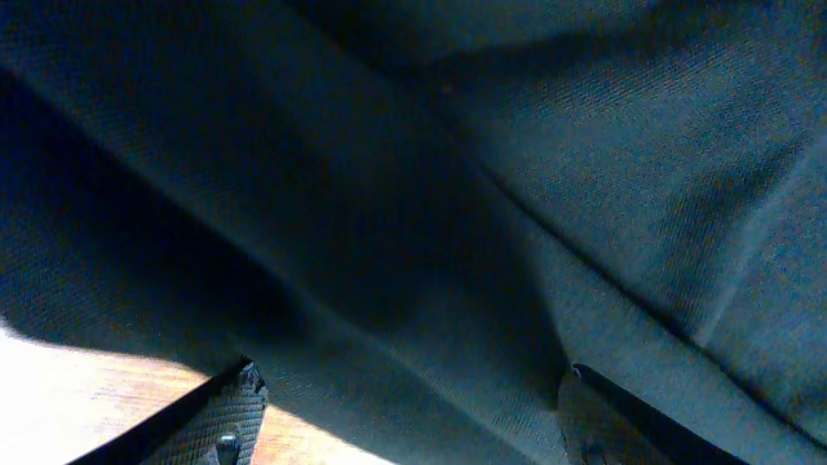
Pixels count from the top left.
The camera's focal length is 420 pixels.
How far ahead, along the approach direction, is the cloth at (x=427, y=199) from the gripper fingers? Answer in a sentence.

The remaining forward travel before the fingers are even with the cloth at (x=427, y=199) is 0.023 meters.

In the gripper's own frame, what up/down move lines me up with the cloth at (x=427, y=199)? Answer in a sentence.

The TCP, moving up or down in the gripper frame to center on the cloth at (x=427, y=199), needs to go 0.036 meters up.

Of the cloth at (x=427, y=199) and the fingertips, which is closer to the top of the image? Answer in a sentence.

The cloth at (x=427, y=199) is closer to the top edge than the fingertips.

